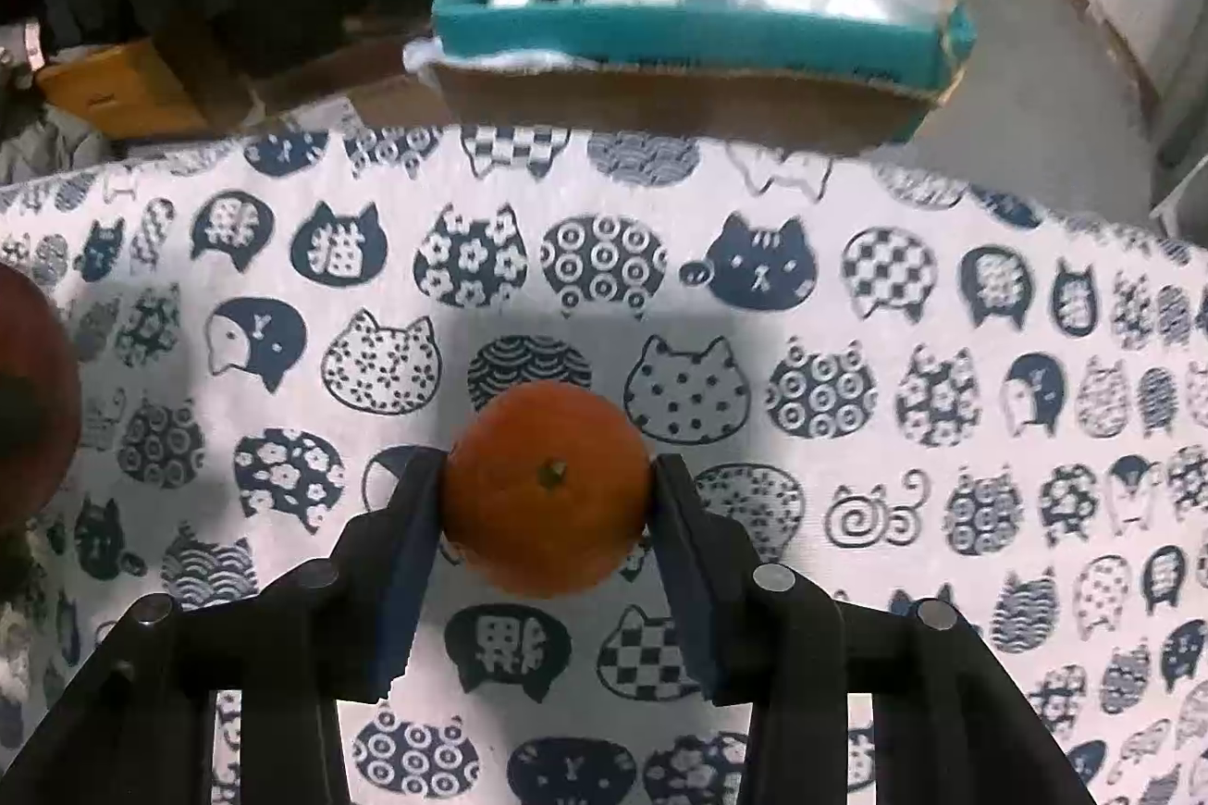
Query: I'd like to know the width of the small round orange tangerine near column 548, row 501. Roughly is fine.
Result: Looks like 4 cm.
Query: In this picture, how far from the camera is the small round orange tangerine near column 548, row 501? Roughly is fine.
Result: 10 cm or so.
